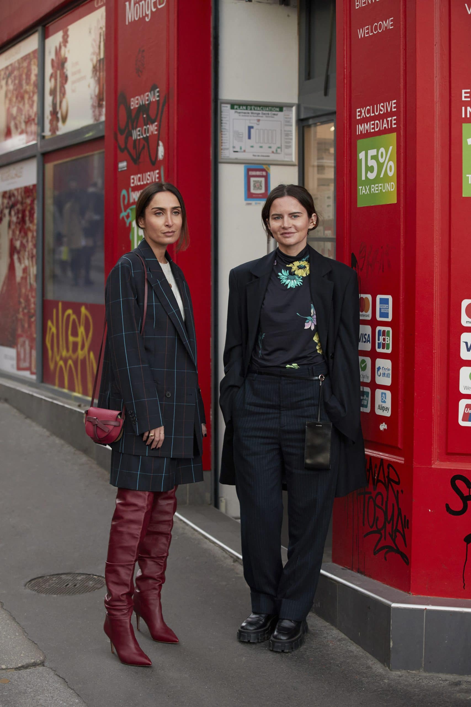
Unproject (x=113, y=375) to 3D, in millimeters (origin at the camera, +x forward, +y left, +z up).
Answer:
(3756, 510, -93)

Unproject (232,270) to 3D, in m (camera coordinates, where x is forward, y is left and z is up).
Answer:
(4.10, 0.01, 0.38)

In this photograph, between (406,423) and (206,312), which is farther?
(206,312)

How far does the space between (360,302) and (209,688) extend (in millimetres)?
1781

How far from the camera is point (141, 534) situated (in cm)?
374

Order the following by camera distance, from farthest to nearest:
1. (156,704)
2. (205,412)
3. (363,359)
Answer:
(205,412) → (363,359) → (156,704)

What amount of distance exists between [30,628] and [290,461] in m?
1.41

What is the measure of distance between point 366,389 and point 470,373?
53 centimetres

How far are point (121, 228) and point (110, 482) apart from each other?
3.52 meters

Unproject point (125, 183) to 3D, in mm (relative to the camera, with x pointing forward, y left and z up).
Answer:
(6871, 836, 1296)

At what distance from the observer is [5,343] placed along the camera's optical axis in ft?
32.5

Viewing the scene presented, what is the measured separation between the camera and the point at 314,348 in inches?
151

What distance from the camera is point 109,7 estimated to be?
7.05 meters

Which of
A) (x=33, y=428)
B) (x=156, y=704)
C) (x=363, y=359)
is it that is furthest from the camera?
(x=33, y=428)

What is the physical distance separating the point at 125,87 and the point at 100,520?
10.7ft

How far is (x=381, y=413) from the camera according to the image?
397cm

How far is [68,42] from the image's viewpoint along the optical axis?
8.14 metres

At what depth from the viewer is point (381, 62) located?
154 inches

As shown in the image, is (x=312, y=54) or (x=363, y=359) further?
(x=312, y=54)

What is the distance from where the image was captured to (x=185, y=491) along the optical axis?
610 cm

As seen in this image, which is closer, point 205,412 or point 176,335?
point 176,335

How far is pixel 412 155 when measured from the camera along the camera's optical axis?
12.2ft

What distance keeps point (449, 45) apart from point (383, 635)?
2426 millimetres
